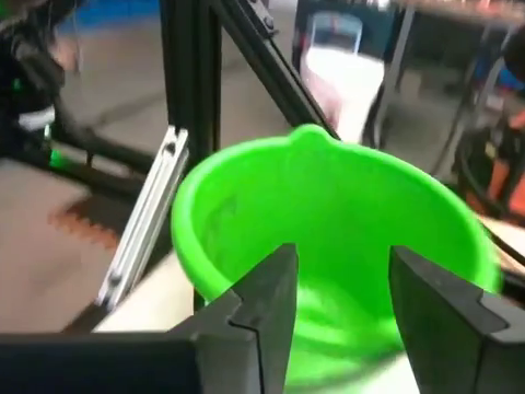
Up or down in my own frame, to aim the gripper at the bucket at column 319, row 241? It's down in the gripper's frame.
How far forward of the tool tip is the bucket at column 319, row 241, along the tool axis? Around 14.7 centimetres to go.
